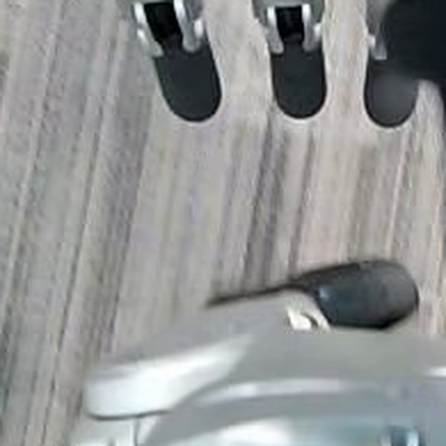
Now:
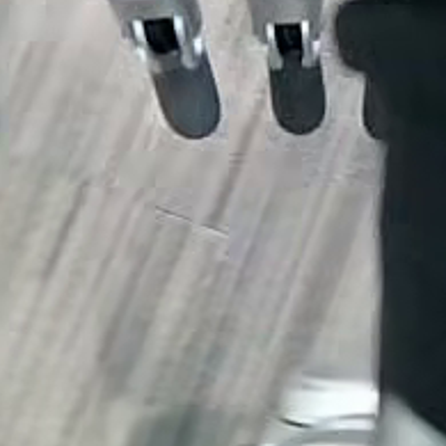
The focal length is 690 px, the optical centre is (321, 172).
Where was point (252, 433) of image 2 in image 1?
[62, 433]
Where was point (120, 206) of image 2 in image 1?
out of view
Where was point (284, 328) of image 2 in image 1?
[75, 318]
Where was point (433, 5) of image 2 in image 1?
on the gripper
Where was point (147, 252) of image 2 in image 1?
out of view
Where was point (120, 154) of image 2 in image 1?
out of view
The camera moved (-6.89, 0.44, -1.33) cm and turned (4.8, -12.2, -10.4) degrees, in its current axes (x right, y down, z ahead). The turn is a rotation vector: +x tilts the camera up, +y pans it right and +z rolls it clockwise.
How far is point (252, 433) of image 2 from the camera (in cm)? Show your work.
Same point in image 1: (62, 433)
Lens distortion: small
Corrected for the turn = (62, 433) rotated by (-4.8, 12.2, 10.4) degrees = (168, 445)
Shift in x = 168 − 252 = -84 px
Pixels from centre = 168 − 321 = -153 px
Depth = (focal length × move right − pixels from centre × move ahead) / shift = (690 × (-6.89) − (-153) × (-1.33)) / (-84) = (-4754.1 − 203.49) / (-84) = -4957.59 / (-84) = 59.0 cm
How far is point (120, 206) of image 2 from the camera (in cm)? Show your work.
Same point in image 1: out of view, so can't triangulate
Estimated depth ≈ 62.1 cm
